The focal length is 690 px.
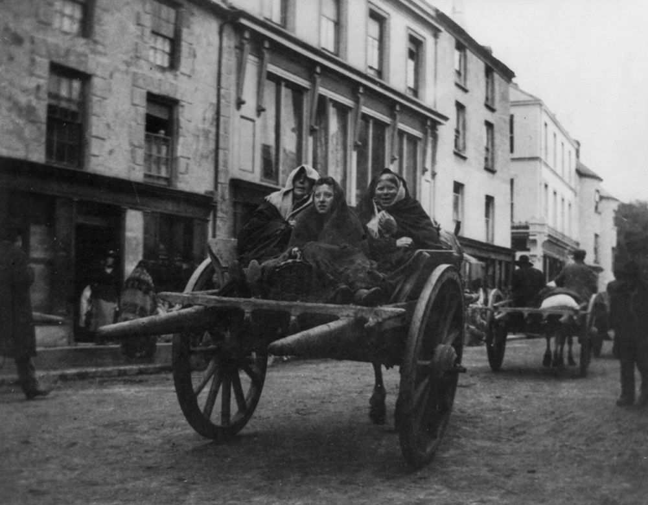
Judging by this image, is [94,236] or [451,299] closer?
[451,299]

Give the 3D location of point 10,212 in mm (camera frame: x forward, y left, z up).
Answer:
(8602, 3898, 500)

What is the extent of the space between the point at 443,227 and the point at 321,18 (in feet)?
16.7

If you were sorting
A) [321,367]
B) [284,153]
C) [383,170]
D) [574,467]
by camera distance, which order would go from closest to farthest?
[574,467], [383,170], [321,367], [284,153]

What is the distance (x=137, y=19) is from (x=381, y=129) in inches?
247

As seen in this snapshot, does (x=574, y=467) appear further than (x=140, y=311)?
No

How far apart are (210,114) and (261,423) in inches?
363

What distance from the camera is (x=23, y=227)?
898cm

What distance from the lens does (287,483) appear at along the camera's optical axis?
3.81 metres

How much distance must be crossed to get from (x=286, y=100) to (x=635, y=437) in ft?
38.5

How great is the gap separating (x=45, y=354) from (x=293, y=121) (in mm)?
8351

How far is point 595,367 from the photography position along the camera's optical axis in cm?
1036

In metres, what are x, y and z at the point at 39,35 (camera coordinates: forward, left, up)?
(9.72, 3.99, 3.05)

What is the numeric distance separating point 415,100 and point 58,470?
10.9 metres

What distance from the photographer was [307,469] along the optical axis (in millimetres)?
4109

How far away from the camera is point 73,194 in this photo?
10.7 meters

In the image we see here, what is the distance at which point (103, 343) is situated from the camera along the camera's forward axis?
394 inches

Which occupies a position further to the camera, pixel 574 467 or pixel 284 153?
pixel 284 153

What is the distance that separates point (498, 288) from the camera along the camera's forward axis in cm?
1507

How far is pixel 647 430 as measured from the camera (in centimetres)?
553

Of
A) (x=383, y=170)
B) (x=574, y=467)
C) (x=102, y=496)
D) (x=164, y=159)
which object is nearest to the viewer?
(x=102, y=496)

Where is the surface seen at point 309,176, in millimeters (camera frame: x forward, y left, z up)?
(5523, 116, 611)

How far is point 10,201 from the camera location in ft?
29.2
